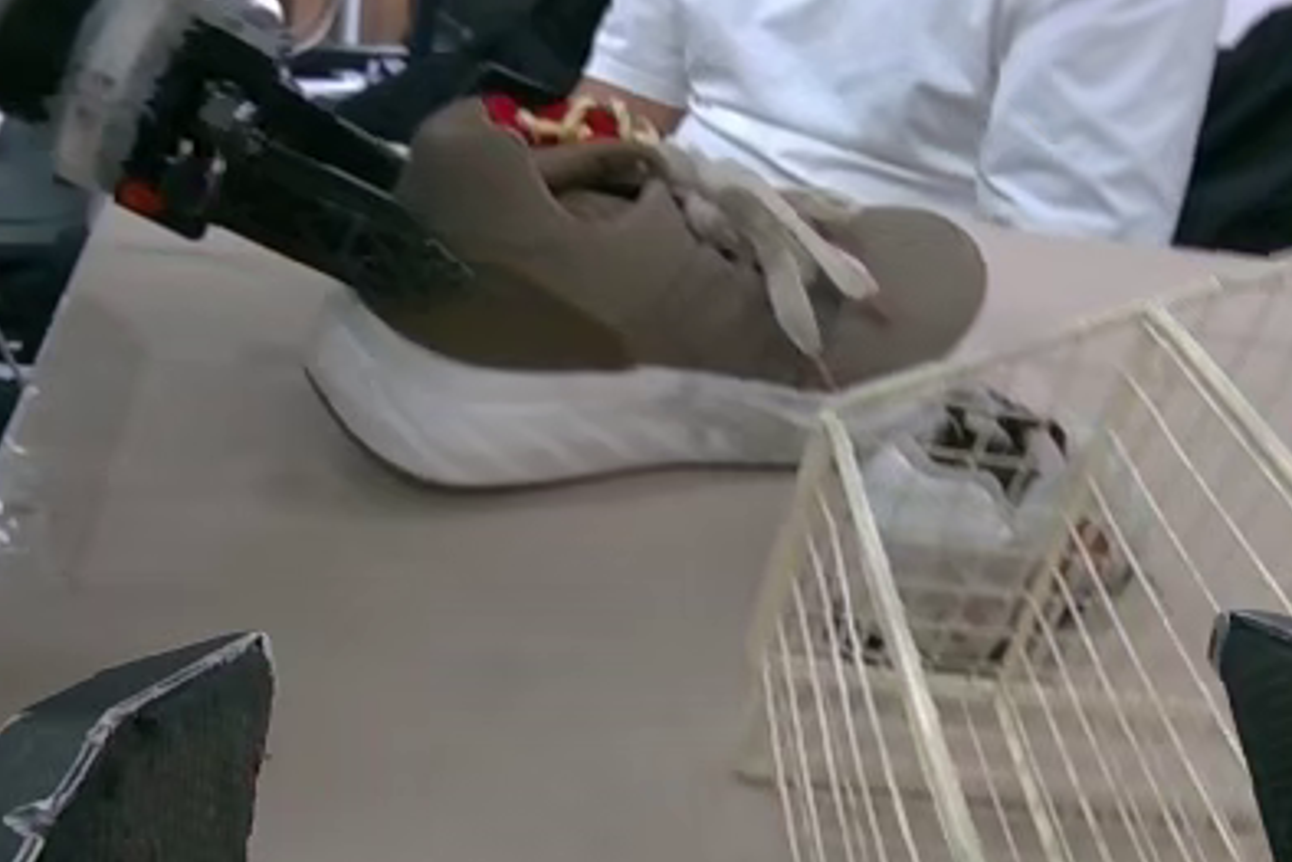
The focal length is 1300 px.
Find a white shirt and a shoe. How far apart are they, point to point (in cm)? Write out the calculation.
White shirt: at (1001, 63), depth ≈ 82.3 cm
Shoe: at (657, 313), depth ≈ 40.4 cm
Difference in the image plane ≈ 32.5 cm
Depth difference = 82.3 - 40.4 = 41.9 cm
Straight-line distance = √(difference in the image plane² + depth difference²) = √(32.5² + 41.9²) = 53.0 cm
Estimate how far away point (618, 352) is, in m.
0.407
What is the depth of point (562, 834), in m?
0.290
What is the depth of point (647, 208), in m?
0.394
